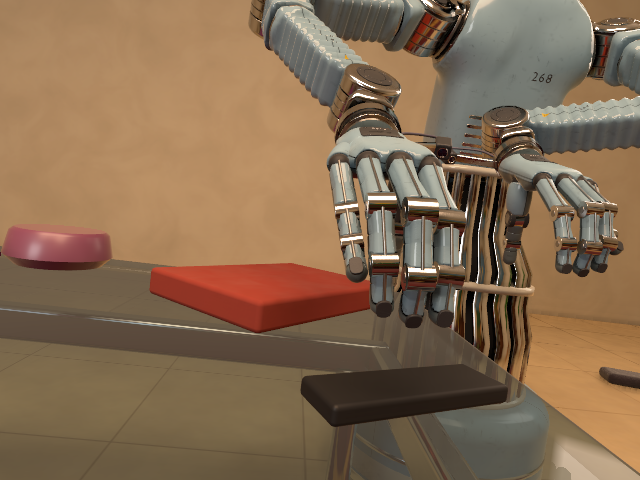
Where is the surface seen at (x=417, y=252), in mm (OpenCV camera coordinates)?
(54, 7, 236)

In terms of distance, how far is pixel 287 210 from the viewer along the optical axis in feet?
10.490

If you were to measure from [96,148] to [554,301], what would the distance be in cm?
370.1

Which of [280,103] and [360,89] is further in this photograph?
[280,103]

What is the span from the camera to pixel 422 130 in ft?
10.540

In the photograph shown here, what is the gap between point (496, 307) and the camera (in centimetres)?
85.3

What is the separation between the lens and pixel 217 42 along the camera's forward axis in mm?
3081

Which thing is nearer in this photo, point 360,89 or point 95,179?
point 360,89

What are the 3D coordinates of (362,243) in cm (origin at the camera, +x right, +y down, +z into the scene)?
(2.6, 0.2, 25.9)

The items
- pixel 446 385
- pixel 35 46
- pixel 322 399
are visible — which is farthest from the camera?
pixel 35 46

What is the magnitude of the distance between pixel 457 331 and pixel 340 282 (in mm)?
350

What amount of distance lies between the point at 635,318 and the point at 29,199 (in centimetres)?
477.9

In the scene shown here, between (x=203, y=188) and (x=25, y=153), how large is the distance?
4.235 ft

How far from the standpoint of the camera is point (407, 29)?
2.478 feet

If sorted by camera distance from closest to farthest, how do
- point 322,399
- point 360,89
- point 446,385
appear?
point 322,399 → point 446,385 → point 360,89

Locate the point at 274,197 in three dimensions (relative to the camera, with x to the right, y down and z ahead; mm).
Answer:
(-343, -320, 3185)

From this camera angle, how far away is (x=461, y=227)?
252 millimetres

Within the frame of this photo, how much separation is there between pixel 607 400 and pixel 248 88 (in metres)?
2.814

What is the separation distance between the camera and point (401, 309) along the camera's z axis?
24.8cm

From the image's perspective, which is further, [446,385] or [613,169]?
[613,169]

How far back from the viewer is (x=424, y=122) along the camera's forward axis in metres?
3.209

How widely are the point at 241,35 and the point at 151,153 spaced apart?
1087 mm

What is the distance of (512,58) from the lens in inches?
31.08
